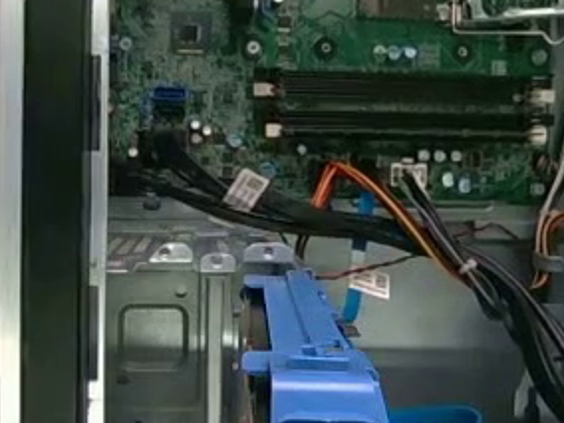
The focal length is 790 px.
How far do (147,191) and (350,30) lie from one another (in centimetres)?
13.8

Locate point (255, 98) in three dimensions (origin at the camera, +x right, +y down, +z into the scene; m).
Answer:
(-0.014, -0.059, 0.409)

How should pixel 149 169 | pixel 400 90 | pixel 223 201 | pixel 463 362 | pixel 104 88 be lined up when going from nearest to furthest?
pixel 104 88, pixel 223 201, pixel 149 169, pixel 400 90, pixel 463 362

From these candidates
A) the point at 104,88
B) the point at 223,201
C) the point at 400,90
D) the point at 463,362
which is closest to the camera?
the point at 104,88

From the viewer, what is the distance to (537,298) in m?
0.413

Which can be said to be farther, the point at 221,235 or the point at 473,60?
the point at 473,60

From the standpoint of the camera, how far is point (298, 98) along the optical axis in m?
0.410

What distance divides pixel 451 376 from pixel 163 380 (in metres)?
0.163

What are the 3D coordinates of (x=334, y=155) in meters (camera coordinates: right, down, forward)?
(0.028, -0.030, 0.415)

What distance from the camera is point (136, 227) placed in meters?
0.419

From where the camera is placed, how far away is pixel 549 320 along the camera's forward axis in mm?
366

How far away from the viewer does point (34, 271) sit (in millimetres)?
253

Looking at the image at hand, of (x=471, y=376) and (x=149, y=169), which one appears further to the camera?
(x=471, y=376)

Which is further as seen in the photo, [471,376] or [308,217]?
[471,376]

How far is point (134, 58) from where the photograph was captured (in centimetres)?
40.7

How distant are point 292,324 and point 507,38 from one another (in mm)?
308

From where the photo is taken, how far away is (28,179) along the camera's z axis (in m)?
0.252

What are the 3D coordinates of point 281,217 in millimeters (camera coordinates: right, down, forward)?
(-1, 2, 358)

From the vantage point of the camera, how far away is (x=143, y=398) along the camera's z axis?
0.432 meters

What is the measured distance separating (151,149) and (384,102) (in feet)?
0.413

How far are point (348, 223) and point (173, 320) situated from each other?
12.3 centimetres

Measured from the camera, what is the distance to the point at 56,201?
0.253 meters

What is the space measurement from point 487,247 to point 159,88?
0.201 meters
